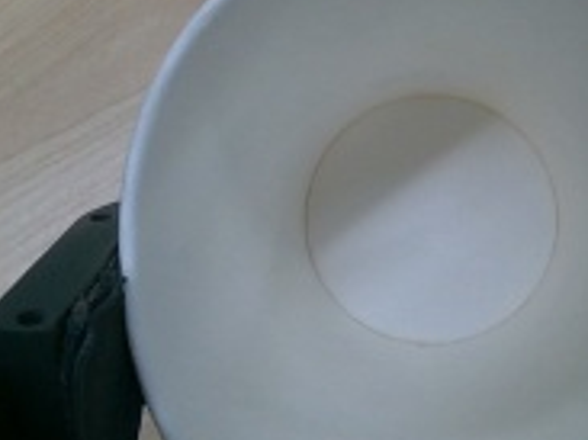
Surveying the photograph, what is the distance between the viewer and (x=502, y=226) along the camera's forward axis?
13.1cm

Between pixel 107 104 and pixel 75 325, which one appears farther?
pixel 107 104

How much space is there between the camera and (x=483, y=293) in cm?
13.1

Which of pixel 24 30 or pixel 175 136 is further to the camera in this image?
pixel 24 30

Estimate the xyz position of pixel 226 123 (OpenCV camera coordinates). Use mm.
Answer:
(-9, -13, 97)

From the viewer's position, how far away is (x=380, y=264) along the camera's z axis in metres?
0.139

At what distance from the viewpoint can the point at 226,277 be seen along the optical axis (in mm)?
103

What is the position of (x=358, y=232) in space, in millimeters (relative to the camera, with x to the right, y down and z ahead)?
(13, 3, 140)

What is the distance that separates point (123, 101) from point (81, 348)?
4.26 inches

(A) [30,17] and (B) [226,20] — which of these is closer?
(B) [226,20]

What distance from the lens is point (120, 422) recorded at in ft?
0.277

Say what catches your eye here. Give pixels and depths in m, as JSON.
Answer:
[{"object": "single paper cup", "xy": [441, 245], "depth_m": 0.135}]

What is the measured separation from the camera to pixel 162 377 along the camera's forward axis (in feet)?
0.278

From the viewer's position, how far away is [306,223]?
14.0 cm

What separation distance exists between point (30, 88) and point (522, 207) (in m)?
0.120

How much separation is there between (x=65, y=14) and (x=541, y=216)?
0.124 meters

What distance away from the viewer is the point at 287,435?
9.2 cm

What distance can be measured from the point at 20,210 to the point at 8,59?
0.038 m
